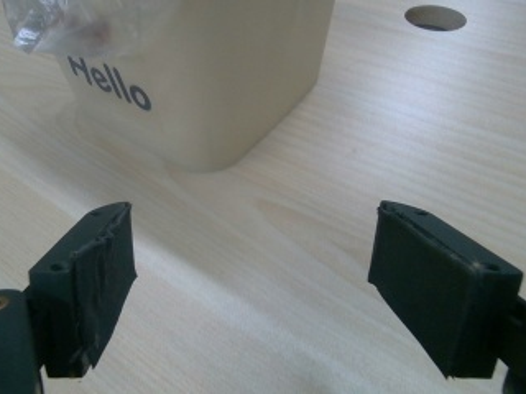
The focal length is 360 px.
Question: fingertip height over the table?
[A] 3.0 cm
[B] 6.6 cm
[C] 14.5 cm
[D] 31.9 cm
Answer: B

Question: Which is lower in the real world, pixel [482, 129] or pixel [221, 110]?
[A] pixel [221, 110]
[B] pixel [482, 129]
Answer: B

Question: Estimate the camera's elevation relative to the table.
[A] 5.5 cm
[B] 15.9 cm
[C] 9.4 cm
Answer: B

